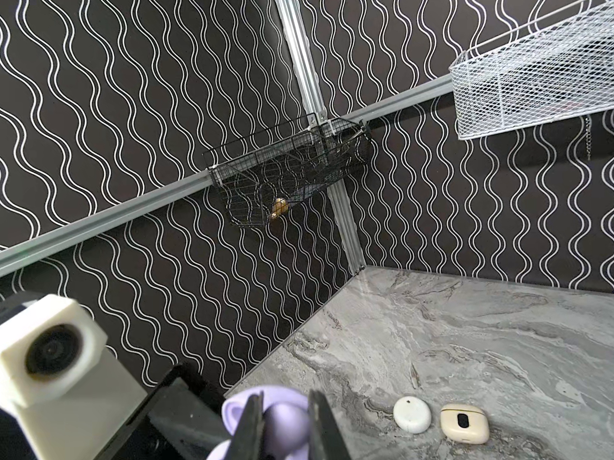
Q1. narrower than 3 cm, the round white case at [412, 414]?
A1. no

Q2. What's the camera's distance to the lavender earbud, in centimeters?
A2. Depth: 7.8 cm.

Q3. Could you estimate how far the beige case at [464, 423] is from the camera, in centimeters?
A3. The depth is 36.8 cm.

Q4. How far does the round white case at [412, 414] lie from the point of view of this shot, in centimeters?
A4. The camera is 40.5 cm from the round white case at [412, 414].

